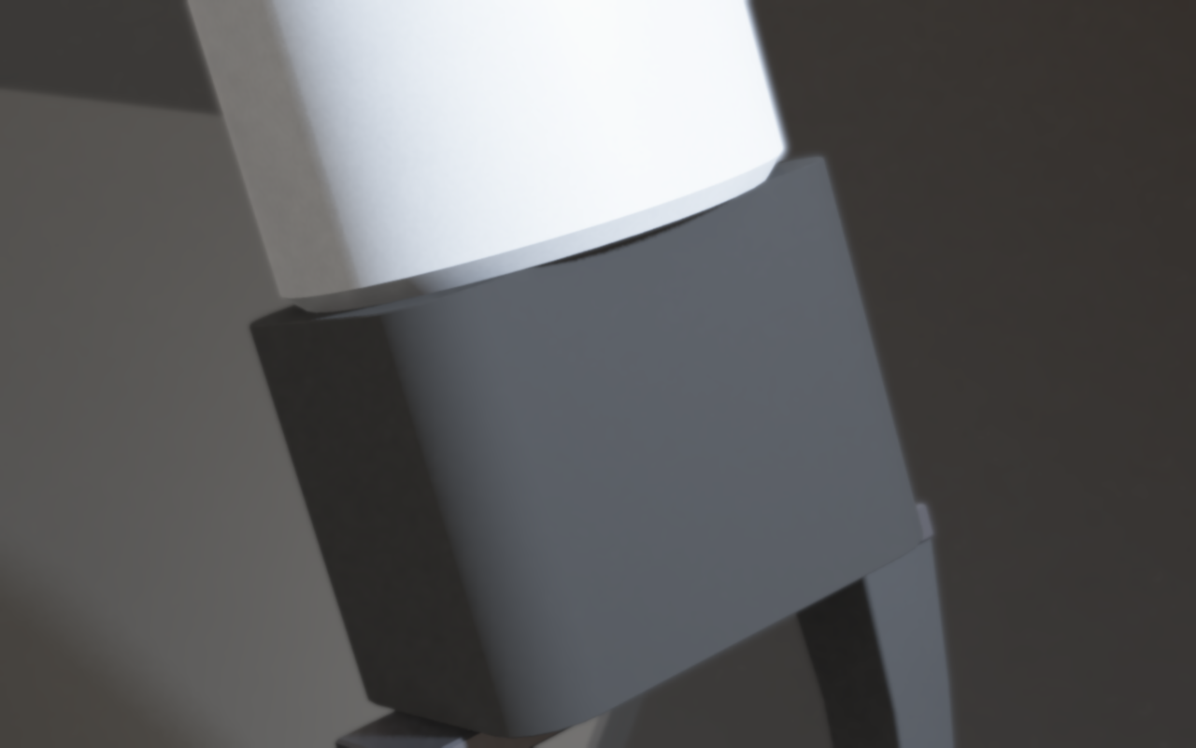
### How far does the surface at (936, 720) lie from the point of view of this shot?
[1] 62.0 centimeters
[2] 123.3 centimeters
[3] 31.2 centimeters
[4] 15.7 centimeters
3

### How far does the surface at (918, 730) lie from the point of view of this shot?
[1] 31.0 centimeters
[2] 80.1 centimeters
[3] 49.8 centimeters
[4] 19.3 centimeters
1

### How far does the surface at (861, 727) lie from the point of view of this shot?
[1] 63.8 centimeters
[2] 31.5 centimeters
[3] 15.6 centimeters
2

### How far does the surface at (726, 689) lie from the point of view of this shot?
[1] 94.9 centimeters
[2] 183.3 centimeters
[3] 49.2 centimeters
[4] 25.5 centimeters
2

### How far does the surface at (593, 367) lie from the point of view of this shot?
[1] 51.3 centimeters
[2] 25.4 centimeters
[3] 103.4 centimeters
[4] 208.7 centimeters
2

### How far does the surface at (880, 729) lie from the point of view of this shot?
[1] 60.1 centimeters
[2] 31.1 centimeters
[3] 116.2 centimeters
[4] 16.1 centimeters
2

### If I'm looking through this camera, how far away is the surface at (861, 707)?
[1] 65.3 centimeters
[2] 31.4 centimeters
2

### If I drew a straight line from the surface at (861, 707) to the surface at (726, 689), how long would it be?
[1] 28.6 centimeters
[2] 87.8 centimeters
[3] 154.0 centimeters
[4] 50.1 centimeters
3

